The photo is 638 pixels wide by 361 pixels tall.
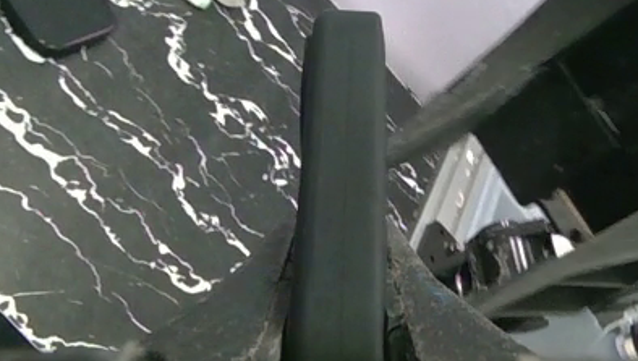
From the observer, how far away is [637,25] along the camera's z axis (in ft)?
0.78

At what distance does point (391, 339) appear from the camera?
0.09m

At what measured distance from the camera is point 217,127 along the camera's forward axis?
22.83 inches

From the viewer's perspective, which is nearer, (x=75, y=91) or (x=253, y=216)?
(x=75, y=91)

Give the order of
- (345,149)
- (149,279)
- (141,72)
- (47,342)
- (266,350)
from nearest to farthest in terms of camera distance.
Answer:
(266,350) → (345,149) → (47,342) → (149,279) → (141,72)

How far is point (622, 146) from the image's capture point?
0.821 ft

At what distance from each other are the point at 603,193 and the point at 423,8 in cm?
56.2

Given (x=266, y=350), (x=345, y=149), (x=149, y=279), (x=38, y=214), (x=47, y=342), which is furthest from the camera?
(x=149, y=279)

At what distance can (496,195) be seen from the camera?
2.715 ft

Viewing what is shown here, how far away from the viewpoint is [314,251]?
9.6 centimetres

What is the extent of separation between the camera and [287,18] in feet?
2.31

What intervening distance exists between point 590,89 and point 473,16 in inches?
21.30

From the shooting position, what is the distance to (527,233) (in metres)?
0.56

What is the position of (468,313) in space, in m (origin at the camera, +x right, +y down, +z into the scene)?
(0.020, 0.017, 0.092)

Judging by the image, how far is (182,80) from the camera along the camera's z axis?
0.57 m

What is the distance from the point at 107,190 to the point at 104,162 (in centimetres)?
2.1

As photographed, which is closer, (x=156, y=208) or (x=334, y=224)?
(x=334, y=224)

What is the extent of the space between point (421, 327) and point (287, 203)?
51.5 cm

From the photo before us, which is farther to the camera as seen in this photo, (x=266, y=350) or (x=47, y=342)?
(x=47, y=342)

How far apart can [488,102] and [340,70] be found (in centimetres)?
14.1

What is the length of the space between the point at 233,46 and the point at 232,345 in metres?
0.57

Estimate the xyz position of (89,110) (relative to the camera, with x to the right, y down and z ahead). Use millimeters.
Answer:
(-162, -50, 504)

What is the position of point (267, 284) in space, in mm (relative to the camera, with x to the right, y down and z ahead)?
(-7, 15, 103)
